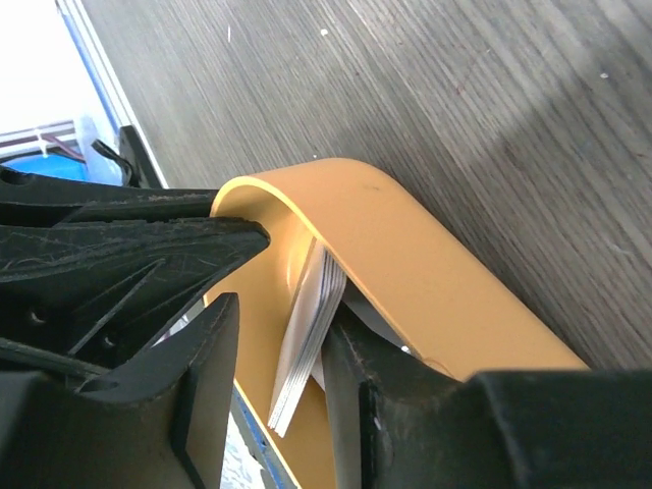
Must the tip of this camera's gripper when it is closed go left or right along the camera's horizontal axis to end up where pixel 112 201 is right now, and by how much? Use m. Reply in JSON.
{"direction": "left", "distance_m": 0.053}

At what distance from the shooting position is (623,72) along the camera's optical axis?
8.8 centimetres

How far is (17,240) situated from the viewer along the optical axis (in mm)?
116

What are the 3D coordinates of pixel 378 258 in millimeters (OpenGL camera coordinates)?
(12, -3, -104)

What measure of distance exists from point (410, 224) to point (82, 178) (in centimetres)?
65.2

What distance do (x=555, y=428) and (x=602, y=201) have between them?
8.0 centimetres

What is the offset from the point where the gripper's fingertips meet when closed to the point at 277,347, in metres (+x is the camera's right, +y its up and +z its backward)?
(-0.004, -0.024, -0.039)

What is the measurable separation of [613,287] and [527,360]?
2.5cm

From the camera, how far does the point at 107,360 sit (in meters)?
0.155

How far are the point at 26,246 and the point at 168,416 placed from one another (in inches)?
3.44

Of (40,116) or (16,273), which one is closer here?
(16,273)

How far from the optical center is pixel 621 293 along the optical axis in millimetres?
101

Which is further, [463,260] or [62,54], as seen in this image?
[62,54]

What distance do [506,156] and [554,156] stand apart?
1.1 centimetres

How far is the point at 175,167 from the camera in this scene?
317mm

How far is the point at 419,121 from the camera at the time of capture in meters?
0.129

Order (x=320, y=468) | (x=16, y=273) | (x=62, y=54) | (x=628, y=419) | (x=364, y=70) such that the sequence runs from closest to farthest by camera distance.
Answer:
(x=628, y=419), (x=16, y=273), (x=364, y=70), (x=320, y=468), (x=62, y=54)

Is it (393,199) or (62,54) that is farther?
(62,54)

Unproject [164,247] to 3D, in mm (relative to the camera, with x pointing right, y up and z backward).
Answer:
(-52, -1, -138)

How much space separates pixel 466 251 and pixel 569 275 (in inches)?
0.94

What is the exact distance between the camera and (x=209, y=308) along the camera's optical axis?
12.4cm

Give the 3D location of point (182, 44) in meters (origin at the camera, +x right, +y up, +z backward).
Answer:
(-0.079, 0.111, -0.238)

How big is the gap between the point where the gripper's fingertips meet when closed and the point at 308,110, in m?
0.074

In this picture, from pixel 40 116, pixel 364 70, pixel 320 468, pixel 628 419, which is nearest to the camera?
pixel 628 419

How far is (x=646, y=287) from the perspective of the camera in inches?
3.80

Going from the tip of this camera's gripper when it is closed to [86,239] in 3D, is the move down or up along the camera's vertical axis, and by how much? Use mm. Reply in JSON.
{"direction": "up", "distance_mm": 21}

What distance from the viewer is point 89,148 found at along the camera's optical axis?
0.575m
